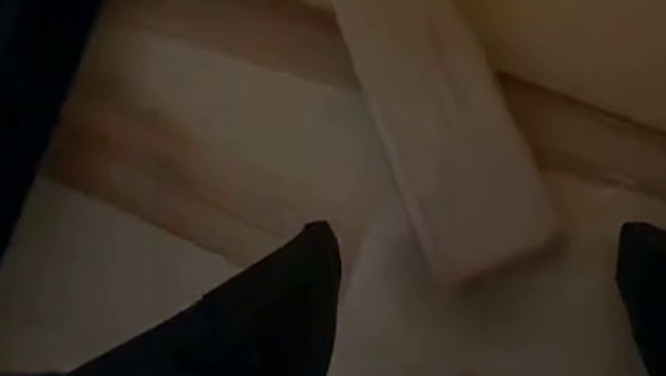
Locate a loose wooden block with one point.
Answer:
(445, 120)

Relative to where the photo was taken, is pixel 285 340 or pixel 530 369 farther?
pixel 530 369

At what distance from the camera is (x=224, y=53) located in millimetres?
152

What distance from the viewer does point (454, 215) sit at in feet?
0.352

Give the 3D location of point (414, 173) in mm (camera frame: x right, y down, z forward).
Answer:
(16, -3, 111)

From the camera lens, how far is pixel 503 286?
11.3cm

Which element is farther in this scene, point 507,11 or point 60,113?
point 60,113

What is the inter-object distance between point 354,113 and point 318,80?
0.013 metres

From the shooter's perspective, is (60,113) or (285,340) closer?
(285,340)

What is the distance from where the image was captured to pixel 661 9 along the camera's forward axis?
0.336ft

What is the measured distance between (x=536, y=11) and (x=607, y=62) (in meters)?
0.018

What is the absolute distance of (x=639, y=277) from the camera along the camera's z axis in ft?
0.296

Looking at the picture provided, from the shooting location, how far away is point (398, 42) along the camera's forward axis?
0.376 ft

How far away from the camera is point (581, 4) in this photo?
11.0 cm

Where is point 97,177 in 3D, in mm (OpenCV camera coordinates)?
(-61, -3, 168)

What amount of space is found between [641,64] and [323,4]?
73 mm

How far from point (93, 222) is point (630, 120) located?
0.135 meters

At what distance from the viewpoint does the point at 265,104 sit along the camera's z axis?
0.473ft
